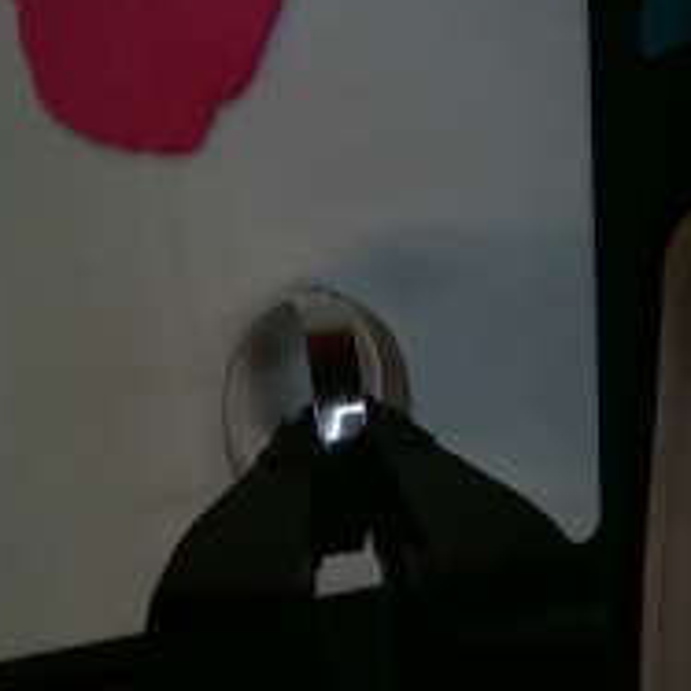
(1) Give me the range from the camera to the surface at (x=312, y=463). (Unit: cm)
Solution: Depth: 10.8 cm.
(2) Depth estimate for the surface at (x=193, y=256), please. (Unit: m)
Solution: The surface at (x=193, y=256) sits about 0.201 m away.
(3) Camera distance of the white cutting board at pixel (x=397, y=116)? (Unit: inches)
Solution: The camera is 8.0 in from the white cutting board at pixel (x=397, y=116).
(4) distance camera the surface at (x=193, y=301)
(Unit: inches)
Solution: It's about 8.0 in away.
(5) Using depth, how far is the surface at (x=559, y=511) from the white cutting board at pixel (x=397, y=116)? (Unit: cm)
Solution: Approximately 13.0 cm.
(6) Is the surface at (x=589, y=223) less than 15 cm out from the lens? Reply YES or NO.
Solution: NO
